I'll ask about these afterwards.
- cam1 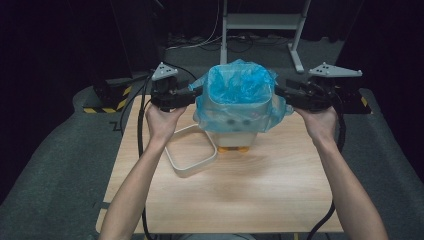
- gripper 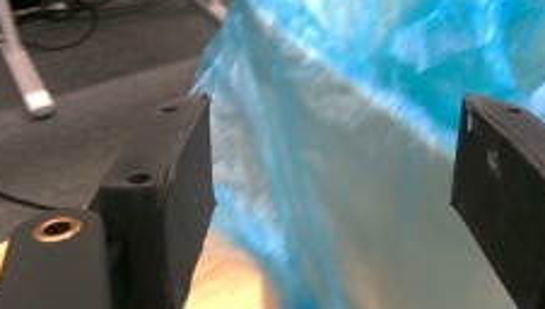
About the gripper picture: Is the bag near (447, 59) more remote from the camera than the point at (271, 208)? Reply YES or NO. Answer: YES.
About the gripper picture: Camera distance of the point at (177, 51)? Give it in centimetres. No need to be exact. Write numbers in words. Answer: One hundred eighty-two centimetres.
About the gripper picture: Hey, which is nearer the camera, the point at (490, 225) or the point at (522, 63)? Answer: The point at (490, 225).
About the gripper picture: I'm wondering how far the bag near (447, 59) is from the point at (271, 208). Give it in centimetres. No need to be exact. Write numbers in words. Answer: Eleven centimetres.
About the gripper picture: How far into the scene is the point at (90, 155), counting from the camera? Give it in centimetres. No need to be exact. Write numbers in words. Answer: One hundred forty-two centimetres.
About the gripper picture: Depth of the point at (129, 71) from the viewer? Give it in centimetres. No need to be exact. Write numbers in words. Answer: One hundred seventy-one centimetres.
